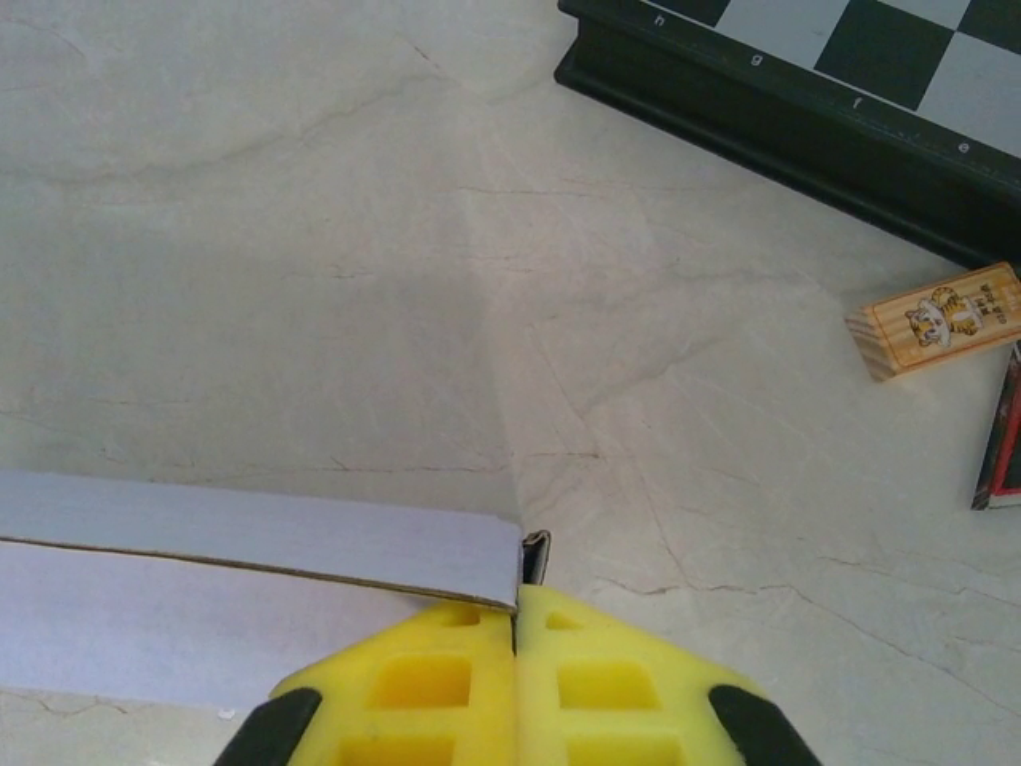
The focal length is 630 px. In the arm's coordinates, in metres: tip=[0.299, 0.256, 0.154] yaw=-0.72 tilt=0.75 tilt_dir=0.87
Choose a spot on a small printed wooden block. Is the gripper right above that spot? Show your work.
Small printed wooden block: at (962, 315)
Where the gripper would land: (520, 592)
Error right in the picture ≈ 0.167 m
Error up in the picture ≈ 0.097 m
Picture right, in the arm's axes = (cos(yaw), sin(yaw)) = (cos(-0.72), sin(-0.72)) = (0.752, -0.659)
Picture up, in the arm's axes = (-sin(yaw), cos(yaw)) = (0.659, 0.752)
Move = error right × picture right + error up × picture up = 0.167 × (0.752, -0.659) + 0.097 × (0.659, 0.752) = (0.190, -0.037) m
New position = tip + move = (0.299, 0.256) + (0.190, -0.037) = (0.489, 0.219) m
Distance to move = √(0.190² + (-0.037)²) = 0.194 m
Lined up (within 0.02 m)? 0.194 ≥ 0.02, so no
